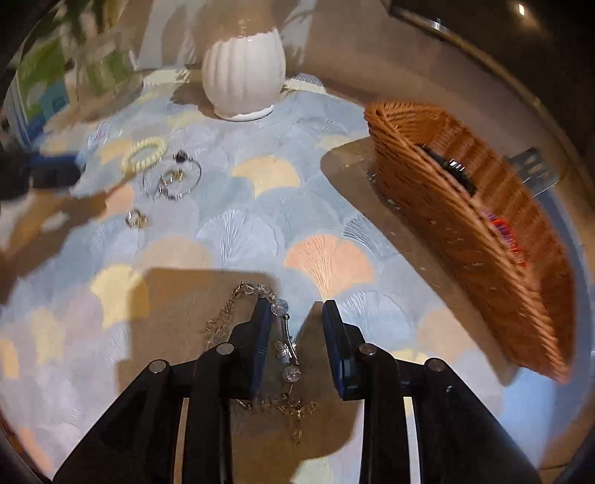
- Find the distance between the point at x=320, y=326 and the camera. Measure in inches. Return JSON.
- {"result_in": 4.9}
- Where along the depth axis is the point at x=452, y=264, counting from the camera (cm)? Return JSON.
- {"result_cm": 15.1}
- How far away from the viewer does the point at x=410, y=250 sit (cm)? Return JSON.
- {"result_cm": 16.1}
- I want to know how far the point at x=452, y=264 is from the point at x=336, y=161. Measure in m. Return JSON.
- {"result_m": 0.138}
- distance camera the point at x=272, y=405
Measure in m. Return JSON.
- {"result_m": 0.099}
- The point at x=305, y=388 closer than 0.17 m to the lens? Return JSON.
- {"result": true}
